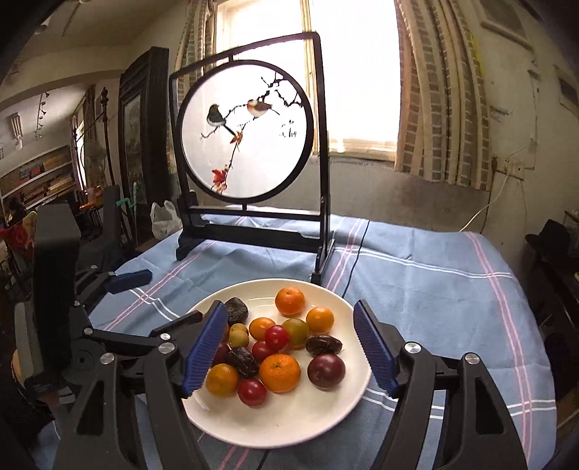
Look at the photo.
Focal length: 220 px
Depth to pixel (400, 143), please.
approx. 28.7 inches
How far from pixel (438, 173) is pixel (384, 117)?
approx. 15.1 inches
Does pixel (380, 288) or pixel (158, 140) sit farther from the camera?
pixel (158, 140)
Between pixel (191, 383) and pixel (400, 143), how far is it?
approx. 36.5 inches
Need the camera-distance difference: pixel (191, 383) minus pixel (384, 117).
approx. -30.5 inches
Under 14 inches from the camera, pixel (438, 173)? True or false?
false
